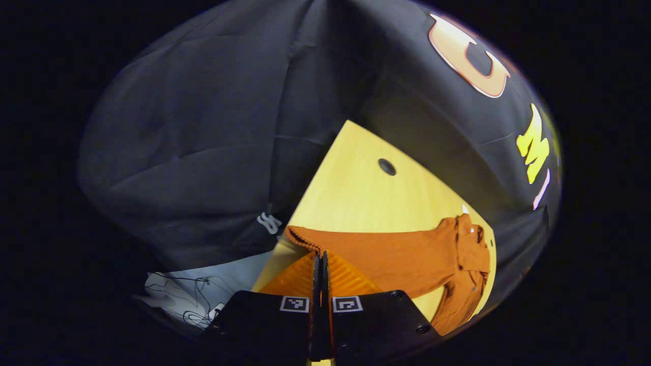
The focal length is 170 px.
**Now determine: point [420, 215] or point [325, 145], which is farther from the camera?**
point [325, 145]

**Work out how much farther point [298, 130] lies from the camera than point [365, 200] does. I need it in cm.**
21.3

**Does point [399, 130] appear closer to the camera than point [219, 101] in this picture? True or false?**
False.

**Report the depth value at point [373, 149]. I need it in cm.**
37.6

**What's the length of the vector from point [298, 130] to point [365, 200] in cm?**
33.7

